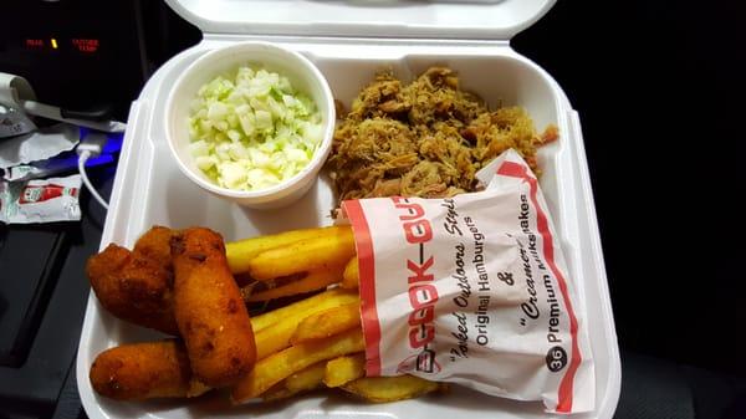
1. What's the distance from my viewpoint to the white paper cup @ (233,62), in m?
0.402 metres
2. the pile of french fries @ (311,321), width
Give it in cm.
7.3 centimetres
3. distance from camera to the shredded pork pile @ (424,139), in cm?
39.8 centimetres
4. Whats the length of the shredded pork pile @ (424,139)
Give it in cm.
10.1 centimetres
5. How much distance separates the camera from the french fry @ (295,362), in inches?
13.3 inches
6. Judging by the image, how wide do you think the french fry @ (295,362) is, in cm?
0.9 centimetres
